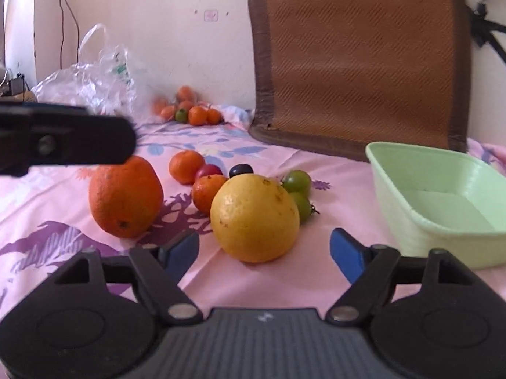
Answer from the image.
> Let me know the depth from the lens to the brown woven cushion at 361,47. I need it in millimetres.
The brown woven cushion at 361,47 sits about 400 mm away.
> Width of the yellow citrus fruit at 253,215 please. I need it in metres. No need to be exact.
Somewhere near 0.06 m.
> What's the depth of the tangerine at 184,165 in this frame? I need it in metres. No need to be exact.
About 0.28 m from the camera.
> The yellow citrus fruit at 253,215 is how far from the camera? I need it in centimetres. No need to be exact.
Its depth is about 17 cm.
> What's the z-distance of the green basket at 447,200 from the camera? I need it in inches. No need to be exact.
Depth: 11 in.
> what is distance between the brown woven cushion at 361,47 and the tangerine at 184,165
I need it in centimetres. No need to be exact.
Just about 33 cm.
